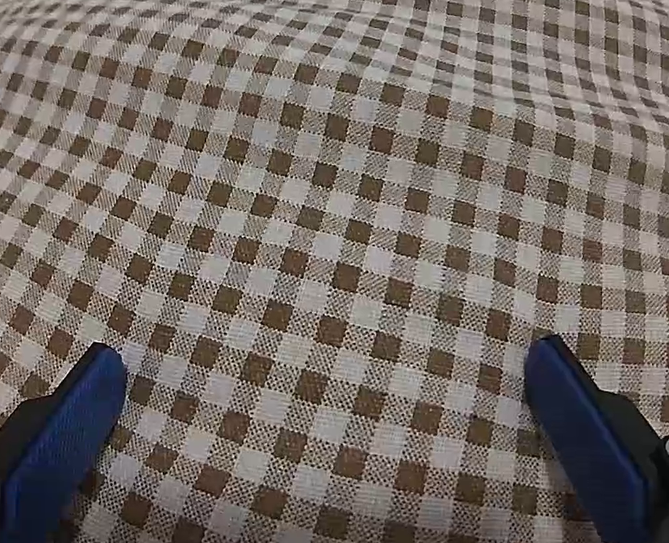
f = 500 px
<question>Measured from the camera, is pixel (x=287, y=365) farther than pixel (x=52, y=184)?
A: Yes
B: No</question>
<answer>B: No</answer>
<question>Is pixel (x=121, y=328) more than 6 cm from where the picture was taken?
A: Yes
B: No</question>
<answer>A: Yes</answer>
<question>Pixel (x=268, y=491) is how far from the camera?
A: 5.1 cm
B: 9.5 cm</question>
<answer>B: 9.5 cm</answer>
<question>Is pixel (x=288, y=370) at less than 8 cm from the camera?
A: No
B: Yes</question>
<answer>A: No</answer>
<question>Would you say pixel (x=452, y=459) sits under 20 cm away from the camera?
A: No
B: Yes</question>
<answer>B: Yes</answer>
